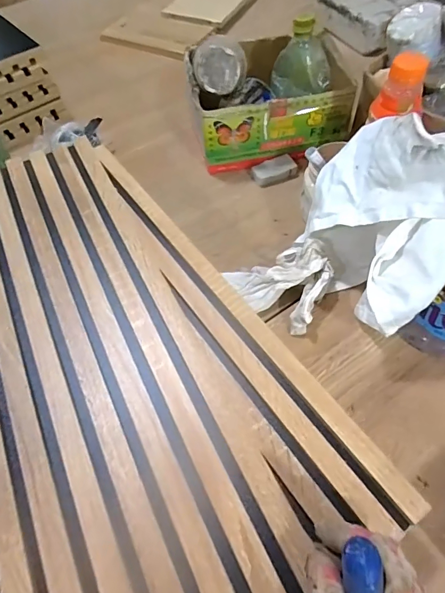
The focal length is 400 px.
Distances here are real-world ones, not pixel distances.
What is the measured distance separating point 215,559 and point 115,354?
184mm

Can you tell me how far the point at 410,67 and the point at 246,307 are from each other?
13.64 inches

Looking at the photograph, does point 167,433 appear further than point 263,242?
No

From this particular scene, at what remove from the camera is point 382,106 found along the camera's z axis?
1.642ft

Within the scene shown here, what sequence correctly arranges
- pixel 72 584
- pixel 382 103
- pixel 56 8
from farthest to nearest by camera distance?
1. pixel 56 8
2. pixel 382 103
3. pixel 72 584

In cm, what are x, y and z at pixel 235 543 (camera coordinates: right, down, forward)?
(0.9, 17.6, 28.4)

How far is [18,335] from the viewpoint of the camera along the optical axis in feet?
1.26

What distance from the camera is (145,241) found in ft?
1.46

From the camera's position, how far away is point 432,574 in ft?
1.15

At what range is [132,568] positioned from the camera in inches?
11.06

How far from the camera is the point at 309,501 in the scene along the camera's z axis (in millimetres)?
314

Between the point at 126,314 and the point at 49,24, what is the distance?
91.6cm

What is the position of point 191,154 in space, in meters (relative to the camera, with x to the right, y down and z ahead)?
(-0.054, -0.249, 0.698)

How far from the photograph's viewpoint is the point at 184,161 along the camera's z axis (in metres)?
0.68

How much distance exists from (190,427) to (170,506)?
0.06m

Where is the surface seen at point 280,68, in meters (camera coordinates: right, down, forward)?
(0.089, -0.352, 0.615)

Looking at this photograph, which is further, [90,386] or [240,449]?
[90,386]

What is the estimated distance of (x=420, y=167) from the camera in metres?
0.40

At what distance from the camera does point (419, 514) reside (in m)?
0.30

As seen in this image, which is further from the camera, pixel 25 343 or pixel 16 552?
pixel 25 343

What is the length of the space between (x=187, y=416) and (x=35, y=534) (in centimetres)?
13.7

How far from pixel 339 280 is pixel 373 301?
0.424ft

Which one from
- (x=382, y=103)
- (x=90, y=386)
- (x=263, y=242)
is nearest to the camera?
(x=90, y=386)
